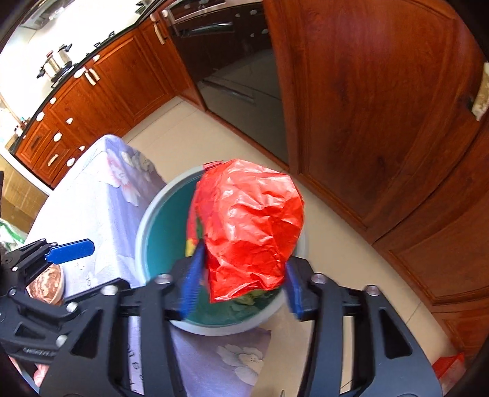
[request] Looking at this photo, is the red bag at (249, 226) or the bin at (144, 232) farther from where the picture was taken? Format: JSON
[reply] {"result": "bin"}
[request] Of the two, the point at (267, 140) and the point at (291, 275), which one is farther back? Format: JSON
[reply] {"result": "point at (267, 140)"}
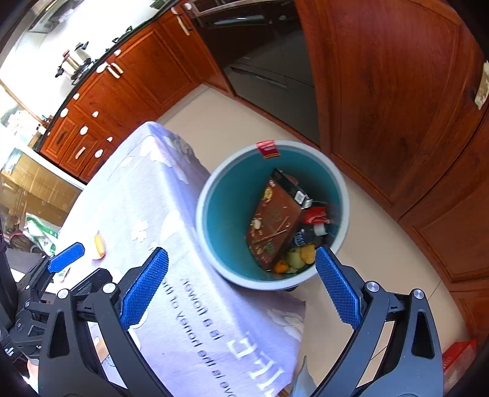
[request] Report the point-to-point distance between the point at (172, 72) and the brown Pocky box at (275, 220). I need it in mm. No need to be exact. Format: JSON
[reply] {"result_mm": 1299}
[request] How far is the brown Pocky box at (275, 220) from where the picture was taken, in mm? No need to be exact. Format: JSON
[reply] {"result_mm": 348}
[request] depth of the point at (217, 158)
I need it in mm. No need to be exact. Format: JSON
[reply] {"result_mm": 947}
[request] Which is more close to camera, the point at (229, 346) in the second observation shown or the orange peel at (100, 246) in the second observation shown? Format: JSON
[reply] {"result": "point at (229, 346) in the second observation shown"}
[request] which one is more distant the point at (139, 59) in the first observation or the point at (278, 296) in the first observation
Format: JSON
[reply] {"result": "point at (139, 59) in the first observation"}
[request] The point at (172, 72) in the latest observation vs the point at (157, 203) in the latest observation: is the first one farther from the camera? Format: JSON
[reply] {"result": true}
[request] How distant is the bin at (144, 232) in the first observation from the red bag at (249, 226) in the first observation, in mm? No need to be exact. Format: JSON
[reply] {"result_mm": 217}
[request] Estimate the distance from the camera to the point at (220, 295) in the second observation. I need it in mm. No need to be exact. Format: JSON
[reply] {"result_mm": 188}
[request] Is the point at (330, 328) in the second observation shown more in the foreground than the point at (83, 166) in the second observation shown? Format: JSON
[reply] {"result": true}
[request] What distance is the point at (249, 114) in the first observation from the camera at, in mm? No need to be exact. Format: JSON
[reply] {"result_mm": 591}
